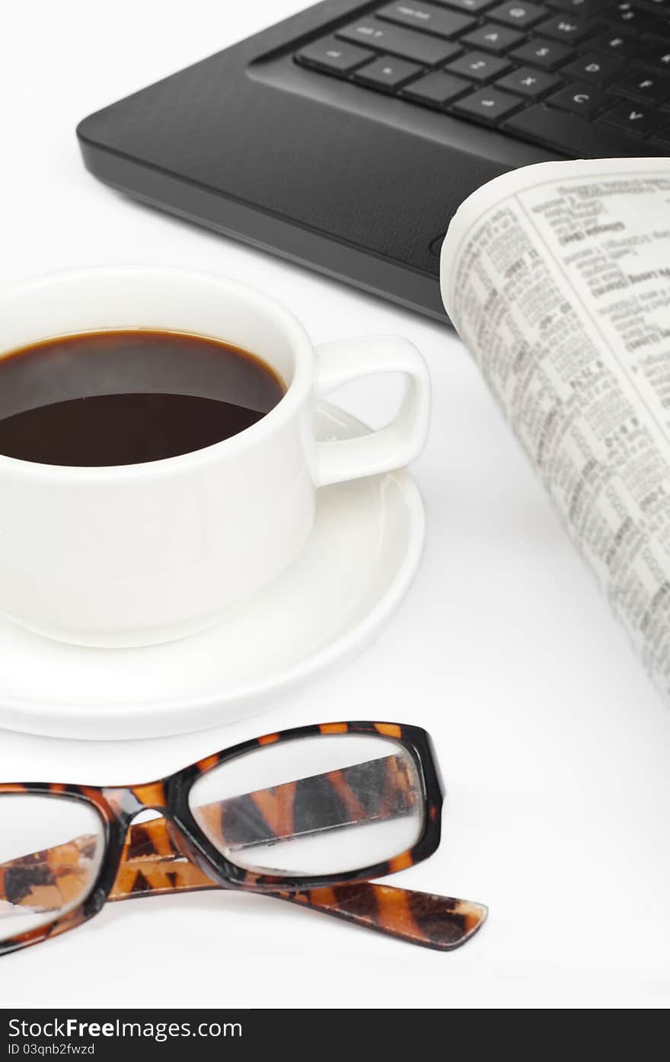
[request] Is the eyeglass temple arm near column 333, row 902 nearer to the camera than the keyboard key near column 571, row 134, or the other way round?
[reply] eyeglass temple arm
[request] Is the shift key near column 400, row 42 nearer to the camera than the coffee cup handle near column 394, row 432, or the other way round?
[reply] coffee cup handle
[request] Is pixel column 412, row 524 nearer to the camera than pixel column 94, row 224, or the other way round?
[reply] pixel column 412, row 524
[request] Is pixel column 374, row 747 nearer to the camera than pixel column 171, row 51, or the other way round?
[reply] pixel column 374, row 747
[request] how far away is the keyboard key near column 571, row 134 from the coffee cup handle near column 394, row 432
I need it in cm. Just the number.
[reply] 16.0
